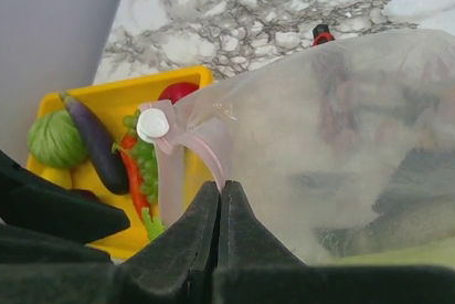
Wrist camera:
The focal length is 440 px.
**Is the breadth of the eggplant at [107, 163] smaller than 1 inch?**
No.

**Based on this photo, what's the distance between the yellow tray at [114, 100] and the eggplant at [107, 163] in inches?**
About 4 inches.

